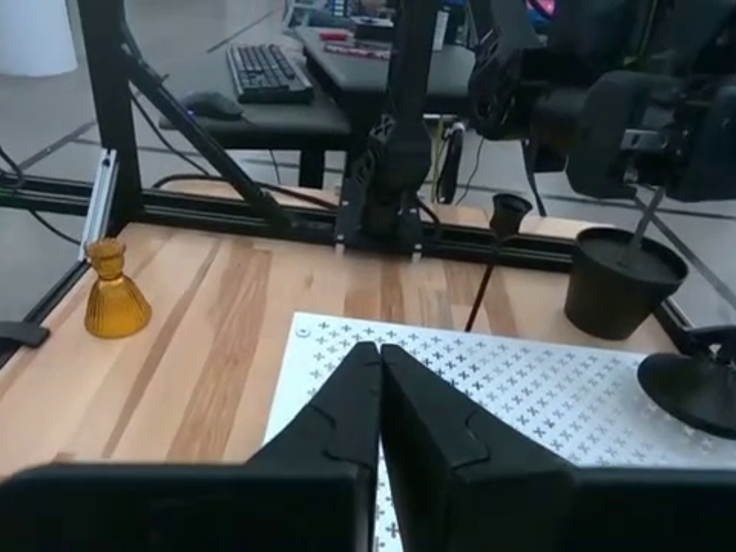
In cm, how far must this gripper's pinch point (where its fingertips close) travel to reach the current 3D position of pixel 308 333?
24.0

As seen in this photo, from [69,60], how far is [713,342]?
4765 millimetres

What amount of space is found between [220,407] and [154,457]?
7.2 cm

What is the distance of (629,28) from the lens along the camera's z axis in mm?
333

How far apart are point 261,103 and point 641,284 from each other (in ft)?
2.490

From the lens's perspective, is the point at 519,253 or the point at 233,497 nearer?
the point at 233,497

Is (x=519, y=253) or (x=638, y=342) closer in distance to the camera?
(x=638, y=342)

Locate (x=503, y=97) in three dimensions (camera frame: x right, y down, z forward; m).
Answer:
(0.108, -0.144, 0.411)

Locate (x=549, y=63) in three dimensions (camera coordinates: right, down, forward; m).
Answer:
(0.136, -0.160, 0.386)

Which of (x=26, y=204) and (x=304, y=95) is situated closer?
(x=26, y=204)

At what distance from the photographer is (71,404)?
0.428m

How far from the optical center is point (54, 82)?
3.971 meters

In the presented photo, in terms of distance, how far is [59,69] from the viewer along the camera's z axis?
3.908 metres

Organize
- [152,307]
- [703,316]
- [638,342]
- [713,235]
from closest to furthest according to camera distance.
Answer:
1. [152,307]
2. [638,342]
3. [703,316]
4. [713,235]

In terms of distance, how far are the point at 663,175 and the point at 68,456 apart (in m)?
0.461

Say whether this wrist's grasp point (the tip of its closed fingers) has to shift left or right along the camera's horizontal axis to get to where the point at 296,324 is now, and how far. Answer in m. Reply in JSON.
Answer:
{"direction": "left", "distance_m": 0.054}

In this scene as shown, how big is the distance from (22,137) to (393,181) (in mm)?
3305

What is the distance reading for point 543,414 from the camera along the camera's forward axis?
31.2 centimetres

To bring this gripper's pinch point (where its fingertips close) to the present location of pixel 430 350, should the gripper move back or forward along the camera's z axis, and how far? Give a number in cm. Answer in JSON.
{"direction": "forward", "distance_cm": 23.7}

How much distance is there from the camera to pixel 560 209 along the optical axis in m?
3.068

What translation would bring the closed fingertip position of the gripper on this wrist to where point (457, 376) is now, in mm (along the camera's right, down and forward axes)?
(55, 46, 219)

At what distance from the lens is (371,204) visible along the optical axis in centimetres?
68.3

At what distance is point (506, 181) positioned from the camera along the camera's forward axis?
127.70 inches

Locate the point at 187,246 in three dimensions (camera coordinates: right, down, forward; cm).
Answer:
(-24.7, -4.1, 66.7)

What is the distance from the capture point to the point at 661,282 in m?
0.553

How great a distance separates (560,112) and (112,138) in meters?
0.539

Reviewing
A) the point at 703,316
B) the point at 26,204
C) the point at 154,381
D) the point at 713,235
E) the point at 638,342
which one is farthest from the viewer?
the point at 713,235
